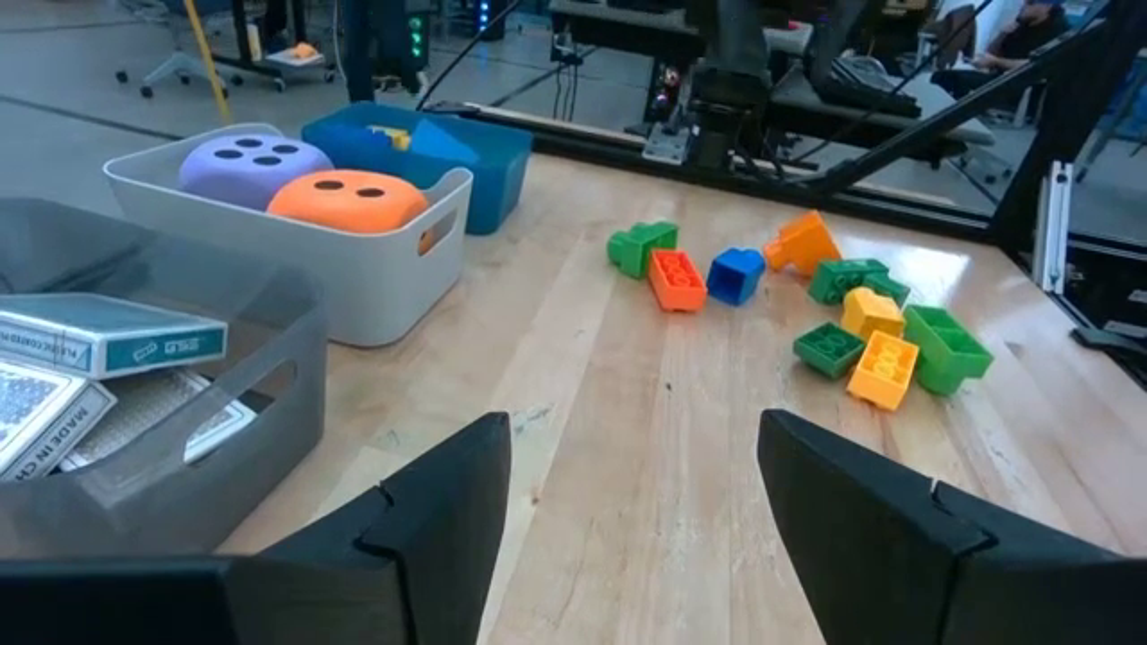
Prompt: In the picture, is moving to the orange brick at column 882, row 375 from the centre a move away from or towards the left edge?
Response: away from

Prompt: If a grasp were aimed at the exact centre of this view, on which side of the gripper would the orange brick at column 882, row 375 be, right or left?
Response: right

